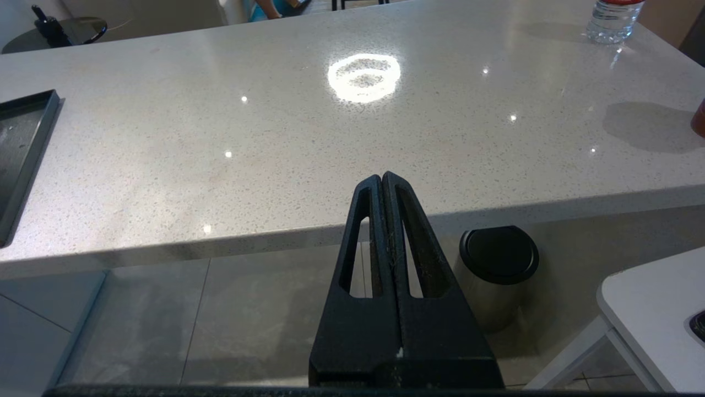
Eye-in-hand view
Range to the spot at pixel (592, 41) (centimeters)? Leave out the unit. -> 57.6
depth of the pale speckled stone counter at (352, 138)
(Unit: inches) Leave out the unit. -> 18.8
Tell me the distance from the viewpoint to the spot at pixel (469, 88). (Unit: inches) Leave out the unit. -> 20.7
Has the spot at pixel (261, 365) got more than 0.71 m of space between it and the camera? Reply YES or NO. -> YES
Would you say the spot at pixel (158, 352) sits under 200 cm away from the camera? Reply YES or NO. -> YES
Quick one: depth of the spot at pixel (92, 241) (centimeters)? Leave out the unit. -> 40.5
